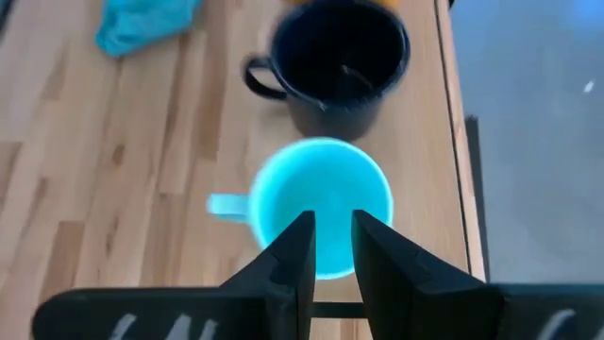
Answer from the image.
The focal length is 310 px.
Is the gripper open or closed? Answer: The gripper looks slightly open, with a narrow gap between its fingers.
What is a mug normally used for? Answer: Drinking hot drinks
What depth does the camera see the black mug located at (x=341, y=61) at in cm? Digits only. Answer: 30.0
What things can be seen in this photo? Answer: A light turquoise mug, a dark mug, a teal cloth-like item, part of an orange item, a wooden surface and a black gripper are in view.
Please tell me the depth of the spot at pixel (x=407, y=190) as seen from the camera. Report lengths in cm. Digits only. Answer: 27.7
